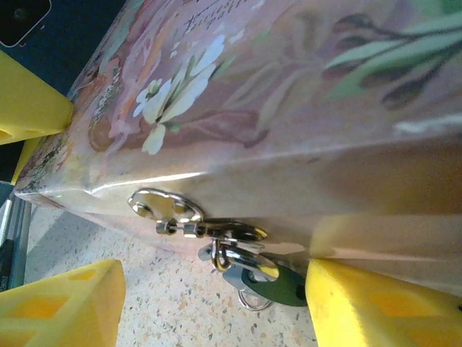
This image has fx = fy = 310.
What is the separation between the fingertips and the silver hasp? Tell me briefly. The silver hasp is located 1.5 inches from the end effector's fingertips.
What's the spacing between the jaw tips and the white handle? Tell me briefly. I can't answer that: there isn't a white handle in the photo.
